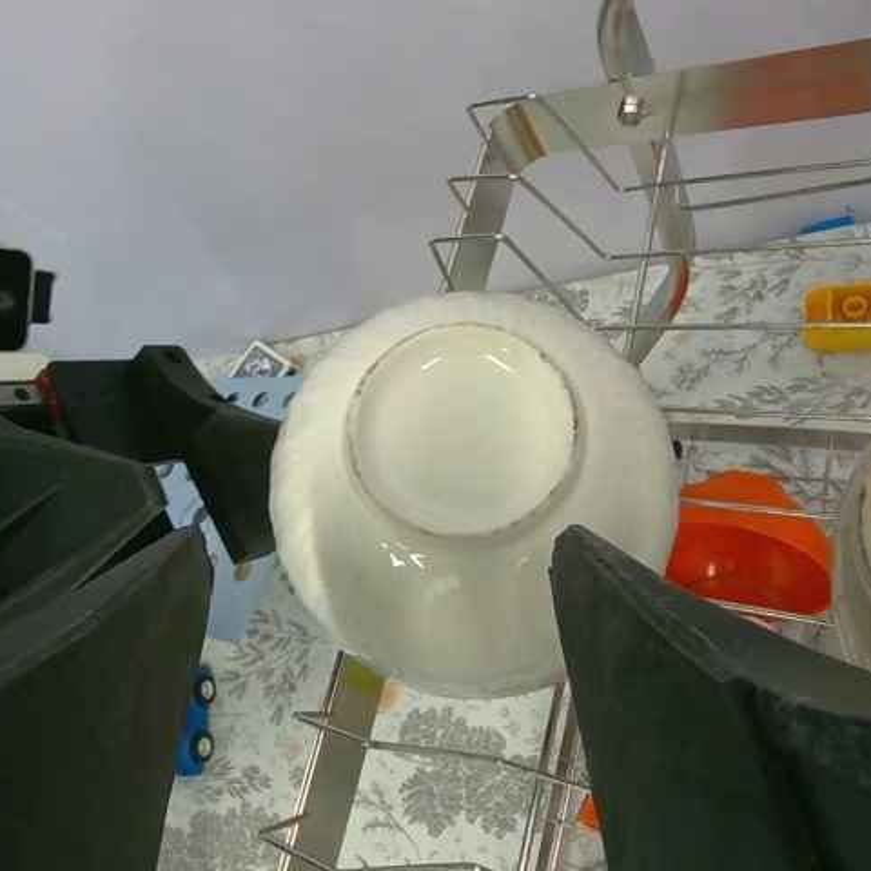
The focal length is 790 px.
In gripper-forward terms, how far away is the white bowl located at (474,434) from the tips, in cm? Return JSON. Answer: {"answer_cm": 3.4}
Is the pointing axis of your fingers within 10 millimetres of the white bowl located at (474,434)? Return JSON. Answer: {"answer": false}
